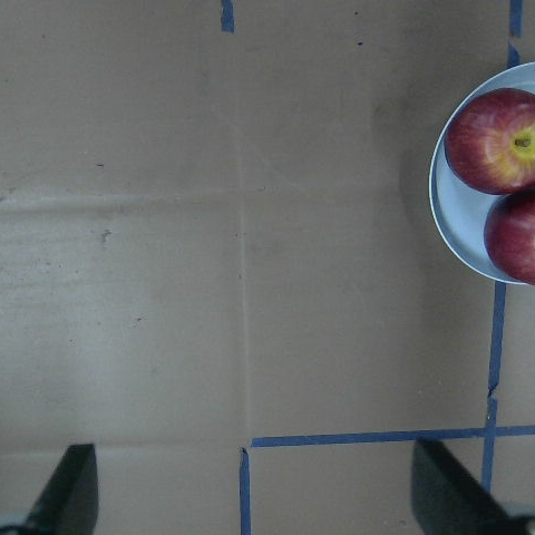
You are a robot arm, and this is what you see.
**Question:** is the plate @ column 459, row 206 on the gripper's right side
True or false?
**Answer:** True.

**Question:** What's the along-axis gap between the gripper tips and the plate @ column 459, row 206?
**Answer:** 29.1 centimetres.

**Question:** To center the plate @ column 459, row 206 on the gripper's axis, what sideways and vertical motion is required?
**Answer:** 19.5 centimetres to the right and 8.1 centimetres up.

